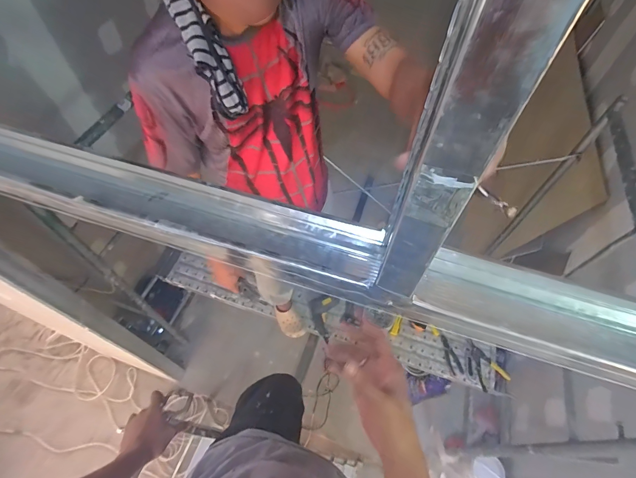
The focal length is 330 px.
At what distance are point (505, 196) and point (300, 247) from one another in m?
2.353

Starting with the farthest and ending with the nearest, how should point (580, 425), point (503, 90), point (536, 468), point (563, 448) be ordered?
point (536, 468) → point (580, 425) → point (563, 448) → point (503, 90)

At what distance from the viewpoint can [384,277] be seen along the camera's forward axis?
291 mm

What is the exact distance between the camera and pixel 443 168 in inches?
6.98

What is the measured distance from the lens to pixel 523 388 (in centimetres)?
168.3

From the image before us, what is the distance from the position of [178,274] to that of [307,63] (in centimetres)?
136.9

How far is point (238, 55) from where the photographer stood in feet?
1.895

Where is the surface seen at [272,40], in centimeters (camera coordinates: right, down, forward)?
(-8.1, -35.4, 59.6)

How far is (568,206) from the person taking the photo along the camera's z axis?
5.687ft

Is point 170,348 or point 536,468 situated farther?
point 170,348

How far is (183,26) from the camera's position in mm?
527

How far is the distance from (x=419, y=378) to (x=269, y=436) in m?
1.560

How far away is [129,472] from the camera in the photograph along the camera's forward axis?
589mm

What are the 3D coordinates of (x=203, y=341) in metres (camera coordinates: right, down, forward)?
(-0.743, 0.660, 2.159)

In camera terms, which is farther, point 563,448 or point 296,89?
point 563,448

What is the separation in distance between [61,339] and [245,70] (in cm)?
248.8

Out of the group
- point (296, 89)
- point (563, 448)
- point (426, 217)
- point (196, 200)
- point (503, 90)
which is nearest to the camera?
point (503, 90)

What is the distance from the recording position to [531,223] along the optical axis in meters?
1.980

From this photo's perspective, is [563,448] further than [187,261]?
No

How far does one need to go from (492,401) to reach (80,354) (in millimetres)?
2505

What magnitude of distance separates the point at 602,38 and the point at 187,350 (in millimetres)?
3104

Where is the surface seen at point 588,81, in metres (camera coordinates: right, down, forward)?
(1.583, -0.917, 1.952)

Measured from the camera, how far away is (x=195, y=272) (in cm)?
172.1
